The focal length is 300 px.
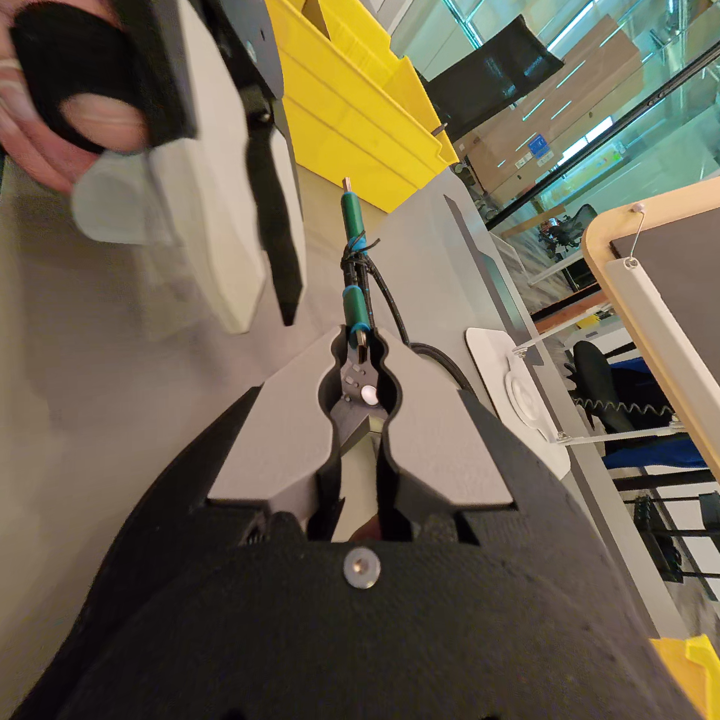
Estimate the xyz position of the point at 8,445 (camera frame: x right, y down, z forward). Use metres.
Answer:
(-0.132, 0.032, 0.114)

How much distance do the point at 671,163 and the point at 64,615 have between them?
6410 mm

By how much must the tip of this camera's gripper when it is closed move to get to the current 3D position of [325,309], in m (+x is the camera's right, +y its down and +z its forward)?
(-0.030, -0.028, 0.104)

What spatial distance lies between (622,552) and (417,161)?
61.3 cm

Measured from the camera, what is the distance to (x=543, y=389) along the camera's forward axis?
524 mm

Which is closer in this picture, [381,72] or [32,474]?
[32,474]

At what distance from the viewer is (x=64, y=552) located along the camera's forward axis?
112mm

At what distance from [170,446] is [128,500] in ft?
0.086

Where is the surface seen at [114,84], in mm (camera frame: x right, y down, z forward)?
(-67, -75, 83)

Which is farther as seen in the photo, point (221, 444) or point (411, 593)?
point (221, 444)

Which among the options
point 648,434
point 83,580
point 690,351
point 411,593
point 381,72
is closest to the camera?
point 411,593

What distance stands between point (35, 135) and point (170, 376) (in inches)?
4.17

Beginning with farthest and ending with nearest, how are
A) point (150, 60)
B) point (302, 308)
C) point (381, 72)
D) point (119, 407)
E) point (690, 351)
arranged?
point (381, 72) > point (690, 351) > point (302, 308) > point (119, 407) > point (150, 60)

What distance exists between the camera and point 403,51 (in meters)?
4.075

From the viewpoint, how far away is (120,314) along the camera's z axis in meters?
0.156

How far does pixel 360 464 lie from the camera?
0.213 metres

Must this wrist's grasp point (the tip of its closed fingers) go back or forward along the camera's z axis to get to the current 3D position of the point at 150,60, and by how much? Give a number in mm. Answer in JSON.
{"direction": "back", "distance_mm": 77}

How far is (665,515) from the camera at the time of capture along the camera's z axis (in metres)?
3.311

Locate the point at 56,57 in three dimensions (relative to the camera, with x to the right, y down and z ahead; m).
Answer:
(-0.080, -0.080, 0.080)

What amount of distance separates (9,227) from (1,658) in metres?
0.170

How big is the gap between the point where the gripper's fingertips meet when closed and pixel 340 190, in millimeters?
275

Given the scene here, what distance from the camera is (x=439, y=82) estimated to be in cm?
117.3

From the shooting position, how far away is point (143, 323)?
0.161m

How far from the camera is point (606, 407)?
55.20 inches

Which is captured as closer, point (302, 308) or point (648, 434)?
point (302, 308)

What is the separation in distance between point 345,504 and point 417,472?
14.3 centimetres

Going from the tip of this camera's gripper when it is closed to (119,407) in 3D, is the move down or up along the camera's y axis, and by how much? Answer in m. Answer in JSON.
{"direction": "down", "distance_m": 0.037}
